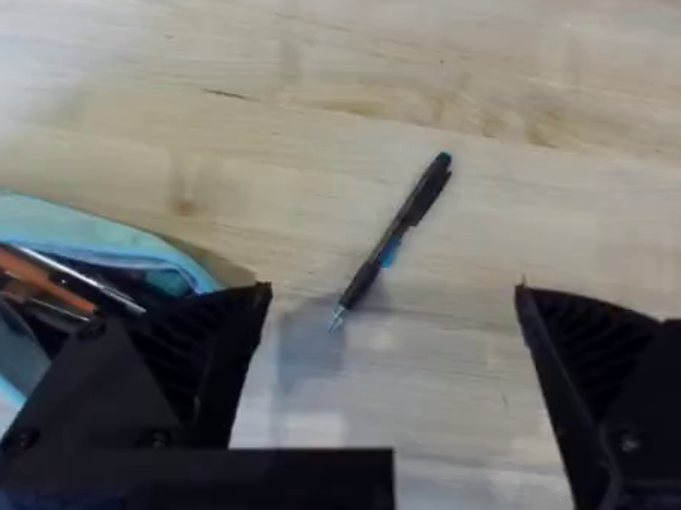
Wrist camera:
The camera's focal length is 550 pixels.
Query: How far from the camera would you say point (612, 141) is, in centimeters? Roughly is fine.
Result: The depth is 38 cm.
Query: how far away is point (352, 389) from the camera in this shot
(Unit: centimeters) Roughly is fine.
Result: About 36 cm from the camera.
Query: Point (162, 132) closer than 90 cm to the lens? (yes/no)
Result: Yes
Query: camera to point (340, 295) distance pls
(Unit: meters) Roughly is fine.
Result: Looks like 0.37 m.
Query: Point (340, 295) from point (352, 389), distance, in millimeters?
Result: approx 63 mm
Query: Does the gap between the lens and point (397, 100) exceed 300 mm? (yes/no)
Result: Yes
